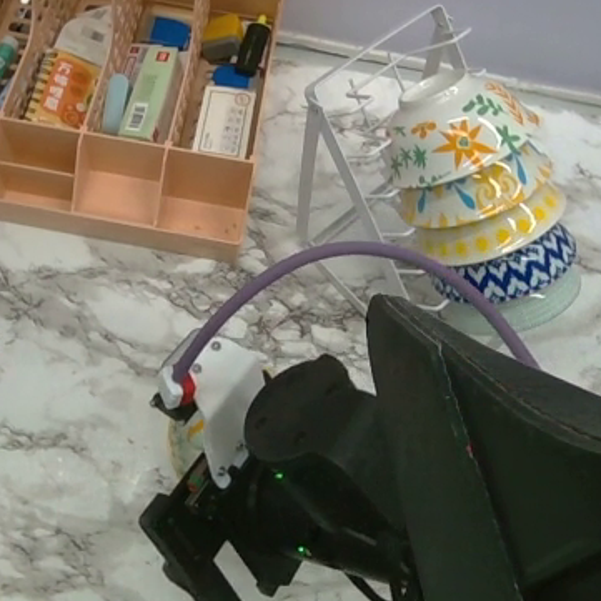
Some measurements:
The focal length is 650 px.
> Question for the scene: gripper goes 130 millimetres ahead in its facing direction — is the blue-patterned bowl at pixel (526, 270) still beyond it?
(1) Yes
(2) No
1
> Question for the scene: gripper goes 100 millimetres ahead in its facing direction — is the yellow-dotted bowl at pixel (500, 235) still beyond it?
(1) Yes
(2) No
1
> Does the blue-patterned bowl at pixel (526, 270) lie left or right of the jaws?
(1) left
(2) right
2
